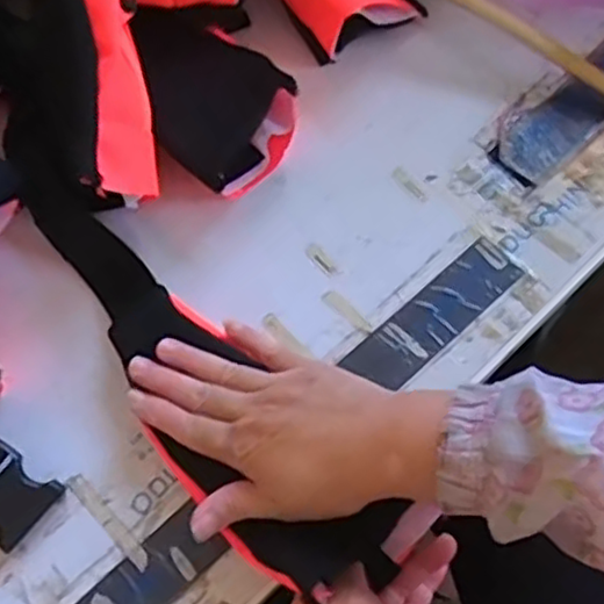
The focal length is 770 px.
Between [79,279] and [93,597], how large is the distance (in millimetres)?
203

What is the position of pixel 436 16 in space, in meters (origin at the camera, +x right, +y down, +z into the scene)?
(0.101, -0.213, 0.580)

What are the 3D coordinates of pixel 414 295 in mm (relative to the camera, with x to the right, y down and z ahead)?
(74, -4, 505)

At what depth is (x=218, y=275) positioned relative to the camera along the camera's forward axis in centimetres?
52.9

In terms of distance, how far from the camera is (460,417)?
366mm

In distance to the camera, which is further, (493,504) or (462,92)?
(462,92)

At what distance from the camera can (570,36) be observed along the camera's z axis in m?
0.555

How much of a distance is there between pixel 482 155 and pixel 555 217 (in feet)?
0.223

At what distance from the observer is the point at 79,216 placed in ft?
1.695

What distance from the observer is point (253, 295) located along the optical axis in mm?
523

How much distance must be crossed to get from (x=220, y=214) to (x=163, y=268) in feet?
0.176

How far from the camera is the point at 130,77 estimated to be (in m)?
0.500

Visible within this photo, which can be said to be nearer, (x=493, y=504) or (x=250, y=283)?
(x=493, y=504)

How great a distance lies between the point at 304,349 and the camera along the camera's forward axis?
50.0 centimetres

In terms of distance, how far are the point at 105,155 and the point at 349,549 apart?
274mm

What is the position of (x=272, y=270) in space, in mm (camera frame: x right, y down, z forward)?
(-19, -21, 526)

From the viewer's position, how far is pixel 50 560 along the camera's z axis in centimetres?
46.3

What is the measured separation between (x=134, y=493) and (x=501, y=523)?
23.0cm

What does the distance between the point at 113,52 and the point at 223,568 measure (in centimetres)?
31.6

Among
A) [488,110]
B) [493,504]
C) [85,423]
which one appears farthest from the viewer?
[488,110]

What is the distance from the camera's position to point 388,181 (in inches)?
21.07

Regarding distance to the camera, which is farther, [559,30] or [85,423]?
[559,30]

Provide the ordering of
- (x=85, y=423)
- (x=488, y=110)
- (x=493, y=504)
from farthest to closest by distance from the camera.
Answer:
(x=488, y=110) → (x=85, y=423) → (x=493, y=504)
